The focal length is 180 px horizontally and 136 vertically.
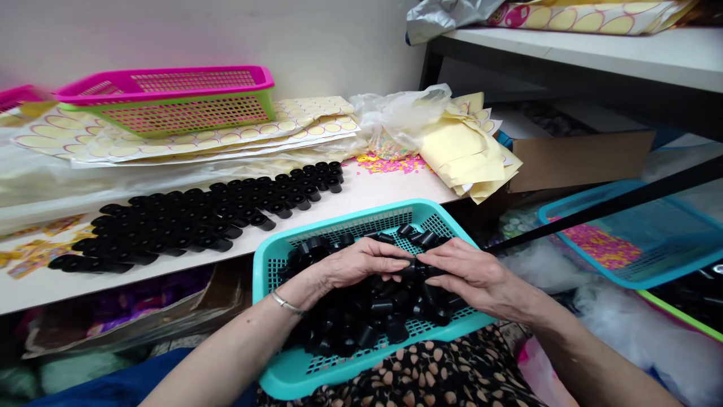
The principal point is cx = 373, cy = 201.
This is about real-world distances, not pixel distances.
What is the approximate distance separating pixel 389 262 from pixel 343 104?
1.814 feet

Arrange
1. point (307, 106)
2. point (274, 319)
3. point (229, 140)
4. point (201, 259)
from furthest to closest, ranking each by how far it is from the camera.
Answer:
point (307, 106), point (229, 140), point (201, 259), point (274, 319)

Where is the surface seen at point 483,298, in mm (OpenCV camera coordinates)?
(105, 123, 172)

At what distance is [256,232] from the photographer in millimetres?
365

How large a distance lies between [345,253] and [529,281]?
0.58 meters

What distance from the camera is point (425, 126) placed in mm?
502

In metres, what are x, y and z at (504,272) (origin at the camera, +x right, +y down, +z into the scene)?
(0.123, 0.088, 0.170)

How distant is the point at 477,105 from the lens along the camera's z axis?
459mm

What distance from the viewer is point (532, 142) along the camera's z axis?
1.370 feet

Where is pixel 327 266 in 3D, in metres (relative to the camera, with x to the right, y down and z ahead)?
(-0.056, 0.101, 0.214)

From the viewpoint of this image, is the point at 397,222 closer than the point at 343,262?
No

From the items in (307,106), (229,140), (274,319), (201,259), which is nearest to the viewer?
(274,319)

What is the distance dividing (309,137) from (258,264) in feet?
1.22

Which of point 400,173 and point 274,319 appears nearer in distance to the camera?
point 274,319

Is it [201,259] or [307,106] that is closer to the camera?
[201,259]

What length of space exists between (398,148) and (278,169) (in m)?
0.31

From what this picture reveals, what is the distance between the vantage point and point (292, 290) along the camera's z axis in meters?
0.21

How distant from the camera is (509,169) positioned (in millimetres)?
374

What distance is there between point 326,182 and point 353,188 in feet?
0.22

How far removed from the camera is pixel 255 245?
0.35m

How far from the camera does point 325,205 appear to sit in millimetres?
405

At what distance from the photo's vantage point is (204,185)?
1.337ft

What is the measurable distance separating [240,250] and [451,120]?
0.63 meters
